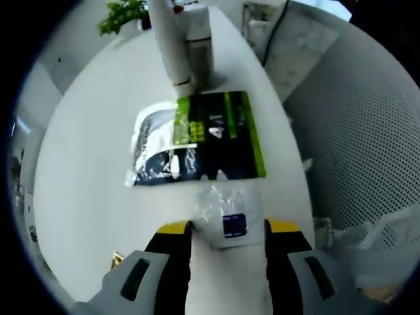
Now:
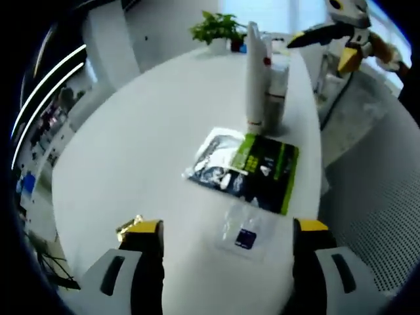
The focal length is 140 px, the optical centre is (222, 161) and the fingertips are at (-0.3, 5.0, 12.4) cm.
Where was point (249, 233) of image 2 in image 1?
[235, 216]
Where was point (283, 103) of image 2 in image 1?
[210, 48]
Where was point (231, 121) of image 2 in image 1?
[155, 94]
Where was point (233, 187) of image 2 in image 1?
[187, 169]
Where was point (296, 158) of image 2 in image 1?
[247, 103]
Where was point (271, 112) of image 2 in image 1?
[198, 63]
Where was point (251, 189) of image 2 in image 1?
[209, 163]
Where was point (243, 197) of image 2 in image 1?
[206, 176]
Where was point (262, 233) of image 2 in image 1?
[249, 210]
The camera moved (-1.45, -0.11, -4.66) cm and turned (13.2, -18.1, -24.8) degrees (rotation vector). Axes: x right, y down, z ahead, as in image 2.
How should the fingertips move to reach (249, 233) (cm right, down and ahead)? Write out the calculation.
In image 1: (235, 216)
Lens distortion: too large to triangulate
Estimated depth ≈ 15.0 cm
Right of the camera ≈ 3.2 cm
Down from the camera ≈ 8.6 cm
Offset = (right, down, depth) - fingertips = (3.2, 8.6, 15.0) - (-0.3, 5.0, 12.4) = (3.5, 3.6, 2.6) cm
Would the fingertips close on that exact spot? no
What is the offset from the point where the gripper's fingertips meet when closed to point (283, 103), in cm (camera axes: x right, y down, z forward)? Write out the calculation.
In image 1: (210, 48)
Lens distortion: too large to triangulate
Estimated depth ≈ 17.8 cm
Right of the camera ≈ 8.9 cm
Down from the camera ≈ -8.6 cm
Offset = (right, down, depth) - fingertips = (8.9, -8.6, 17.8) - (-0.3, 5.0, 12.4) = (9.2, -13.6, 5.4) cm
Would the fingertips close on that exact spot? no
